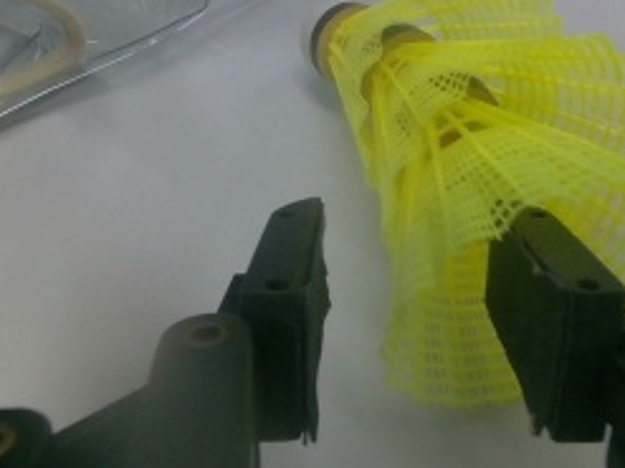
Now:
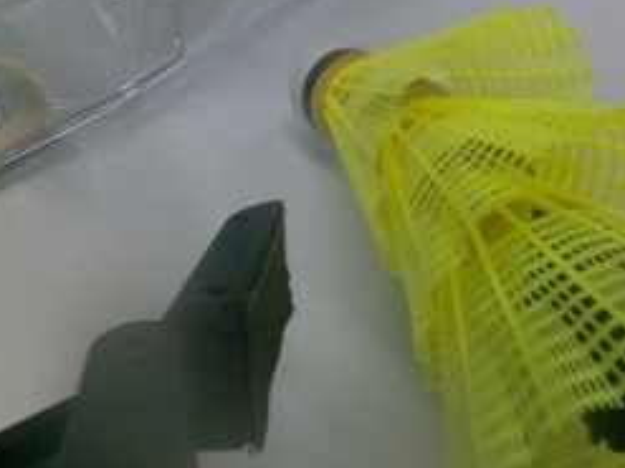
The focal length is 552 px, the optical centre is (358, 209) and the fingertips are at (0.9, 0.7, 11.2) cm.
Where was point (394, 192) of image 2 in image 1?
[377, 115]
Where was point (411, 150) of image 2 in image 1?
[395, 84]
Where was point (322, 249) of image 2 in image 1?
[321, 177]
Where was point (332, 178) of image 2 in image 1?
[332, 116]
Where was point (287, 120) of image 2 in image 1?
[296, 67]
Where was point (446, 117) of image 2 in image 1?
[427, 56]
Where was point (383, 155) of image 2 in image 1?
[370, 85]
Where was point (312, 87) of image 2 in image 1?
[318, 36]
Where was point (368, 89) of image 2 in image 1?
[363, 33]
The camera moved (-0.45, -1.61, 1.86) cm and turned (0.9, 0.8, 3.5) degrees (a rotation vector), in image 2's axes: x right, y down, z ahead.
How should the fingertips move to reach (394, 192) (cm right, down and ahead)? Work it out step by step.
Same point in image 1: (377, 115)
Lens distortion: small
Corrected for the turn = (377, 115) rotated by (-0.9, -0.8, -3.5) degrees = (364, 123)
Shift in y = 123 − 192 = -69 px
Pixels from centre = 123 − 209 = -86 px
Depth = (focal length × move down − pixels from centre × move ahead) ÷ shift = (552 × (-1.61) − (-86) × 1.86) ÷ (-69) = (-888.72 − (-159.96)) ÷ (-69) = -728.76 ÷ (-69) = 10.6 cm
Right of the camera = (x − centre x) × depth ÷ focal length = (394 − 358) × 10.6 ÷ 552 = 0.7 cm
Down from the camera = (y − centre y) × depth ÷ focal length = (192 − 209) × 10.6 ÷ 552 = -0.3 cm
From the fingertips = (right, down, depth) − fingertips = (0.7, -0.3, 10.6) − (0.9, 0.7, 11.2) = (-0.2, -1.0, -0.6) cm
Would the fingertips close on that exact spot? maybe
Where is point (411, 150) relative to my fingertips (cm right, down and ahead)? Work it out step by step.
Same point in image 1: (395, 84)
Lens distortion: small
Corrected for the turn = (395, 84) rotated by (-0.9, -0.8, -3.5) degrees = (380, 91)
Shift in y = 91 − 150 = -59 px
Pixels from centre = 91 − 209 = -118 px
Depth = (focal length × move down − pixels from centre × move ahead) ÷ shift = (552 × (-1.61) − (-118) × 1.86) ÷ (-59) = (-888.72 − (-219.48)) ÷ (-59) = -669.24 ÷ (-59) = 11.3 cm
Right of the camera = (x − centre x) × depth ÷ focal length = (411 − 358) × 11.3 ÷ 552 = 1.1 cm
Down from the camera = (y − centre y) × depth ÷ focal length = (150 − 209) × 11.3 ÷ 552 = -1.2 cm
From the fingertips = (right, down, depth) − fingertips = (1.1, -1.2, 11.3) − (0.9, 0.7, 11.2) = (0.2, -1.9, 0.1) cm
Would the fingertips close on that exact spot? maybe
